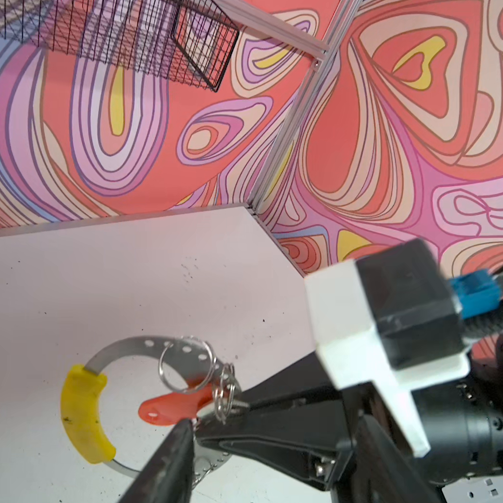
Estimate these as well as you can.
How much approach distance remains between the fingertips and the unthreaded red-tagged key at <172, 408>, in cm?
5.1 cm
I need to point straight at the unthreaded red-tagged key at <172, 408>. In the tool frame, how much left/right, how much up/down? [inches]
left: 2.0 in; down: 1.9 in
